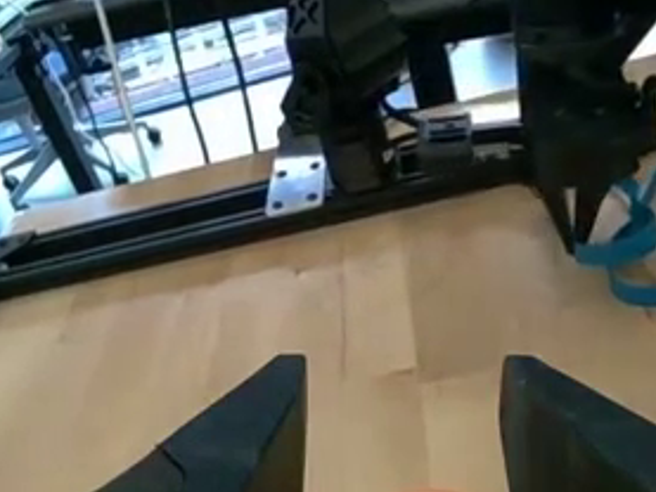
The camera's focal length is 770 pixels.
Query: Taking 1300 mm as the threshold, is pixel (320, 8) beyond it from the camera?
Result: no
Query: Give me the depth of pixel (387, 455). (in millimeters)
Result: 418 mm
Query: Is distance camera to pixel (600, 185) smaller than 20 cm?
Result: no
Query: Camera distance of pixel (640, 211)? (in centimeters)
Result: 48.9 cm
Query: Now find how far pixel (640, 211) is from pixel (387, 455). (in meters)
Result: 0.228 m
